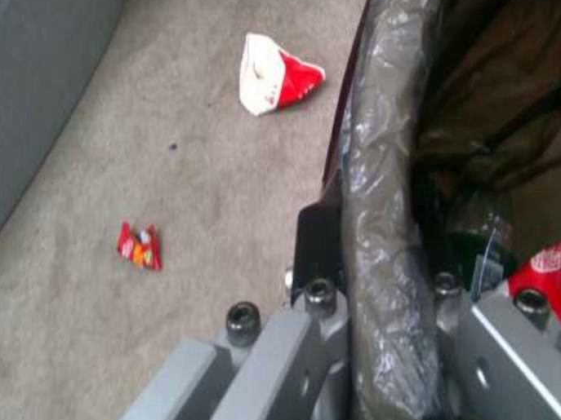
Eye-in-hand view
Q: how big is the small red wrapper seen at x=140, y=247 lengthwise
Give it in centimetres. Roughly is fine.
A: Estimated 7 cm.
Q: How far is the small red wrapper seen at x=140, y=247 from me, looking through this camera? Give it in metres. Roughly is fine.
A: 0.60 m.
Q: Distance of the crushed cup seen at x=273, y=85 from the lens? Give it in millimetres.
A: I'd say 690 mm.
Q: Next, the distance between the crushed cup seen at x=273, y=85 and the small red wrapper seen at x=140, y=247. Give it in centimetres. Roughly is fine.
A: roughly 29 cm
